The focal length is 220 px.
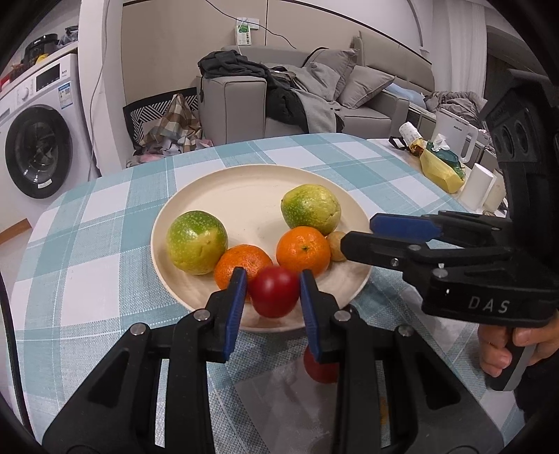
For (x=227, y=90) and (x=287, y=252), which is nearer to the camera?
(x=287, y=252)

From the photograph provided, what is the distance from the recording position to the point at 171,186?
10.41 inches

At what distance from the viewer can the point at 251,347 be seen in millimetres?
127

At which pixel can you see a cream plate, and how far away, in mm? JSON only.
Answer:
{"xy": [245, 189], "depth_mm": 249}

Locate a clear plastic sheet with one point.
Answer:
(280, 402)

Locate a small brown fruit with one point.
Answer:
(337,246)

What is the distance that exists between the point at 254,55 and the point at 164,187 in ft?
4.595

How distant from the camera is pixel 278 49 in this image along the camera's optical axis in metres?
1.197

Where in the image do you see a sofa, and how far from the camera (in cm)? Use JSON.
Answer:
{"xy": [364, 123], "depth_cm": 111.0}

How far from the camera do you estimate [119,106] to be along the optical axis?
33.96 inches

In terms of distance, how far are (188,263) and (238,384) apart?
88mm

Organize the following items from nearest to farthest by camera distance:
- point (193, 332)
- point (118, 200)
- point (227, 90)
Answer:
point (193, 332)
point (118, 200)
point (227, 90)

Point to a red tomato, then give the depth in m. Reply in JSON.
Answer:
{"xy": [274, 291], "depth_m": 0.110}

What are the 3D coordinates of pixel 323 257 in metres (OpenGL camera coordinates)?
(0.036, -0.028, -0.151)

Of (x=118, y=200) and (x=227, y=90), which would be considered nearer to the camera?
(x=118, y=200)

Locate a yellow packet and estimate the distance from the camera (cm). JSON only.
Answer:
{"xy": [440, 168], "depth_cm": 46.2}

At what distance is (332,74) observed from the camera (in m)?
1.048

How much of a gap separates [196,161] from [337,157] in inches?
9.41

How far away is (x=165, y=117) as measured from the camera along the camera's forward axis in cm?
115.0

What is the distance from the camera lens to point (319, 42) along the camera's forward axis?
1303 millimetres

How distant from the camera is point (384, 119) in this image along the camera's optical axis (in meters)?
1.176

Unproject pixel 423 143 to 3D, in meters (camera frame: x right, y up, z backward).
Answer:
(0.509, 0.258, -0.569)

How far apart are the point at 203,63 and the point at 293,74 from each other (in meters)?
0.496
